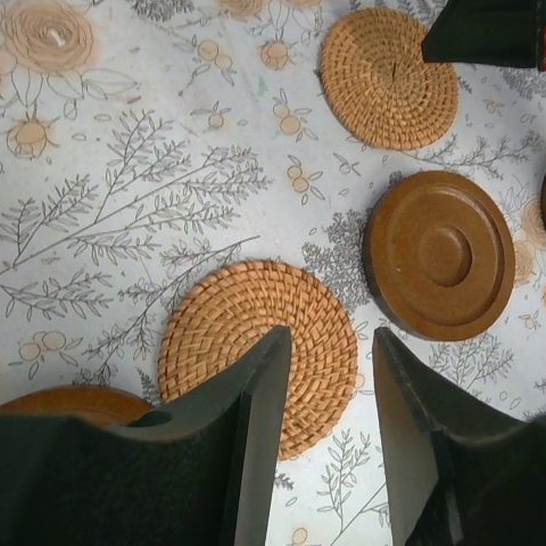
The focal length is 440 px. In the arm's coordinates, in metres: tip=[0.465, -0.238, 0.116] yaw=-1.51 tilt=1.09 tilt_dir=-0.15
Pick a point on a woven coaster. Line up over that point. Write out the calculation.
Woven coaster: pixel (231, 322)
Going straight down, the gripper lands at: (261, 343)
Error right in the image ≈ -0.017 m
Error up in the image ≈ 0.011 m
Image right, in the arm's axes = (cos(yaw), sin(yaw)) = (cos(-1.51), sin(-1.51)) = (0.061, -0.998)
Image up, in the arm's axes = (-sin(yaw), cos(yaw)) = (0.998, 0.061)
Move = error right × image right + error up × image up = -0.017 × (0.061, -0.998) + 0.011 × (0.998, 0.061) = (0.010, 0.018) m
New position = tip + move = (0.465, -0.238) + (0.010, 0.018) = (0.475, -0.220) m
Distance to move = √(0.010² + 0.018²) = 0.021 m
Lined up before moving (within 0.02 m)? 0.021 ≥ 0.02, so no
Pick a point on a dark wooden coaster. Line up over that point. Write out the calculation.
Dark wooden coaster: pixel (440, 270)
Going straight down, the gripper lands at: (261, 343)
Error right in the image ≈ 0.112 m
Error up in the image ≈ 0.048 m
Image right, in the arm's axes = (cos(yaw), sin(yaw)) = (cos(-1.51), sin(-1.51)) = (0.061, -0.998)
Image up, in the arm's axes = (-sin(yaw), cos(yaw)) = (0.998, 0.061)
Move = error right × image right + error up × image up = 0.112 × (0.061, -0.998) + 0.048 × (0.998, 0.061) = (0.055, -0.109) m
New position = tip + move = (0.465, -0.238) + (0.055, -0.109) = (0.520, -0.347) m
Distance to move = √(0.055² + (-0.109)²) = 0.122 m
Lined up before moving (within 0.02 m)? 0.122 ≥ 0.02, so no
